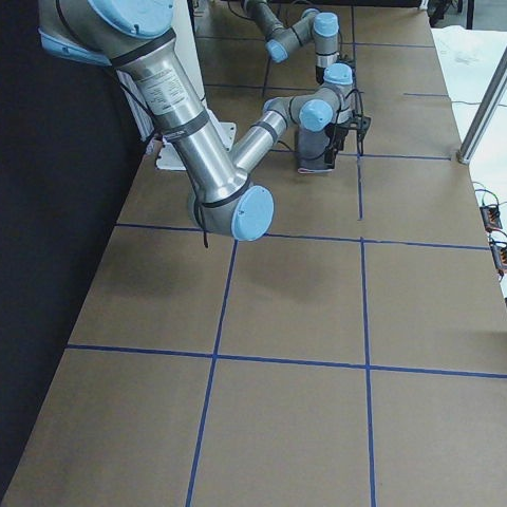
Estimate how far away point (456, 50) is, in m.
2.093
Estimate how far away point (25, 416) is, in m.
1.041
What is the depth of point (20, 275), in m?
0.961
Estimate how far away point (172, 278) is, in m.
1.159
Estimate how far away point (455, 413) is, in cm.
94.2
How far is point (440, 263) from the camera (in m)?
1.195
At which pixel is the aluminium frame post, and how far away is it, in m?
(494, 101), 1.213 m
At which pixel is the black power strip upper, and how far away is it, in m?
(490, 213), 1.380 m
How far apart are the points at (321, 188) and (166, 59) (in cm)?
81.1
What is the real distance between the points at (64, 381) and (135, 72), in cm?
78.6
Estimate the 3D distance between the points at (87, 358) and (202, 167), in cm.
63.9
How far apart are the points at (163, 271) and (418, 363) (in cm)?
76.6
